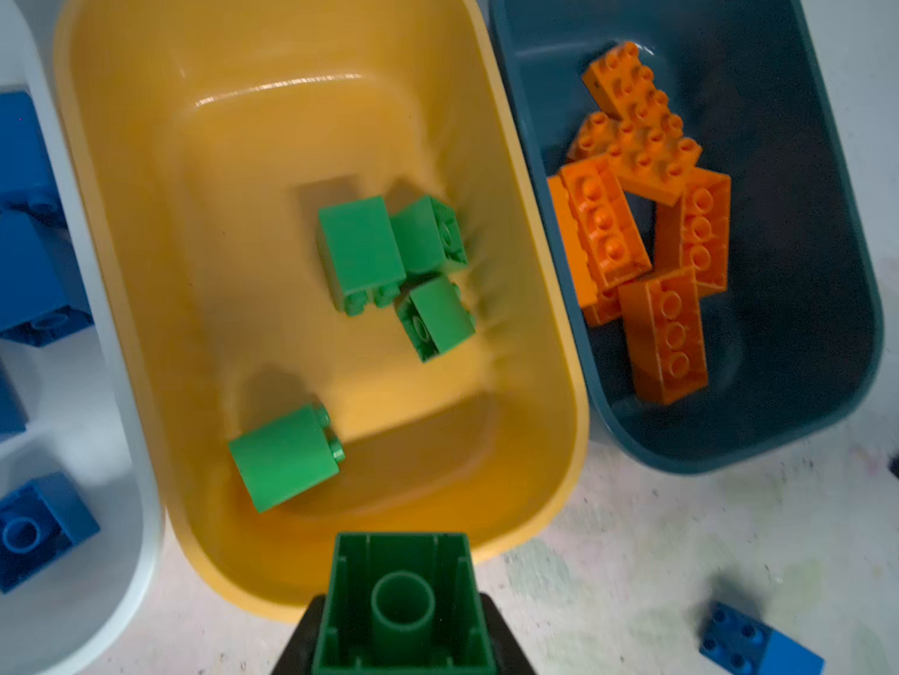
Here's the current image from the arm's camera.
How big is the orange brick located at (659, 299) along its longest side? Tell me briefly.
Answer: I'd say 0.065 meters.
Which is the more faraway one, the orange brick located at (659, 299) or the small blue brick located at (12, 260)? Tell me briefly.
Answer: The orange brick is more distant.
